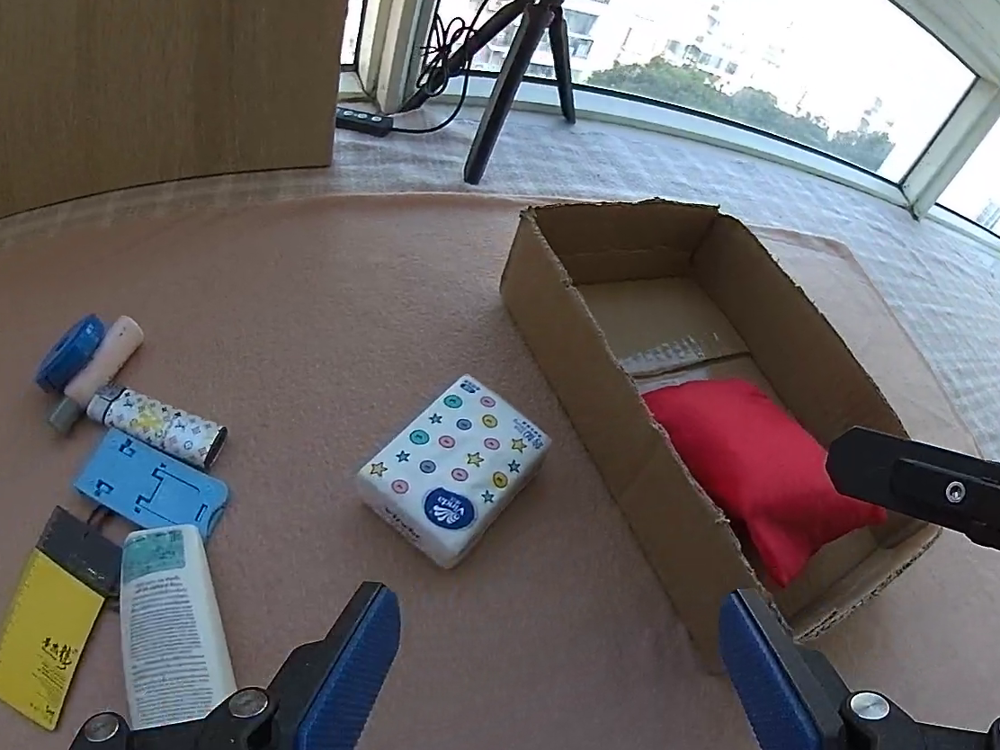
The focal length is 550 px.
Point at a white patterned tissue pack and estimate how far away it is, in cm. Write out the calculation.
Position in the image: (468, 451)
Opposite edges: (405, 427), (502, 508)
Size in the image = √((502 - 405)² + (508 - 427)²) = 126 px
Real size ≈ 5.5 cm
Depth = focal length × real size / size in the image = 550 × 5.5 / 126 = 24.0 cm
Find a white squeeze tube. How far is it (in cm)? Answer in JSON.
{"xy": [174, 643], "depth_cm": 15.7}
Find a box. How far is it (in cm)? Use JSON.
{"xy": [624, 298], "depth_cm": 36.4}
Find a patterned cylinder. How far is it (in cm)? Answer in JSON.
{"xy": [194, 440], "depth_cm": 21.7}
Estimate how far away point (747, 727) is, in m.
0.232
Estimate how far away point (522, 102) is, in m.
0.501
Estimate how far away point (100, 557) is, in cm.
17.8
